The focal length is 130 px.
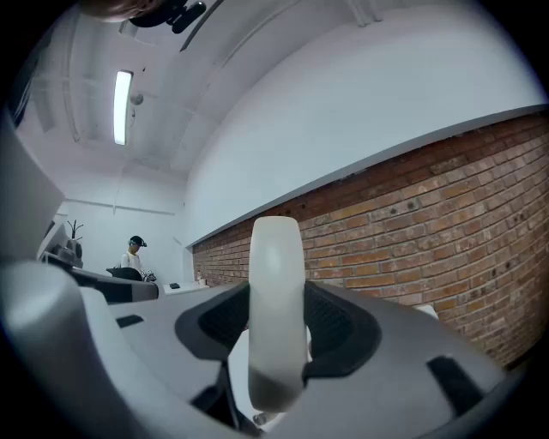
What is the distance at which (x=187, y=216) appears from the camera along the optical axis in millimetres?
2276

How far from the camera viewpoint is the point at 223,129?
1537mm

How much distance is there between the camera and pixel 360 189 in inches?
22.85

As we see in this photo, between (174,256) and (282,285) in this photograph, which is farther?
(174,256)

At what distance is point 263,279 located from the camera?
101mm

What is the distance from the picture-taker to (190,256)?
7.876 feet

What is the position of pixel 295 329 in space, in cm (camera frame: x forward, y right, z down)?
(8.4, 1.5, 8.8)

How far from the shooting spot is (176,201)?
2536 mm

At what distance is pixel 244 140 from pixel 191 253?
2494 mm

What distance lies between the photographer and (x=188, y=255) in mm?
2380

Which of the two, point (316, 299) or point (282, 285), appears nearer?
point (316, 299)

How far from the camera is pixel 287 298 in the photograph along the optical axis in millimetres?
95

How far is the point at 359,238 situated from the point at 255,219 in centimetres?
79.5

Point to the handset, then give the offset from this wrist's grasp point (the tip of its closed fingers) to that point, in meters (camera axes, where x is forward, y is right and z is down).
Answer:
(277,309), offset (-0.016, 0.008, 0.019)

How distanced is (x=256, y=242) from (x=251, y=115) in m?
1.434

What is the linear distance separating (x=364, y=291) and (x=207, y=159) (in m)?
2.364

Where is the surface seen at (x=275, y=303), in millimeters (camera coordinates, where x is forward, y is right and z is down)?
(93, 0, 67)

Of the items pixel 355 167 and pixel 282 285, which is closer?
pixel 282 285
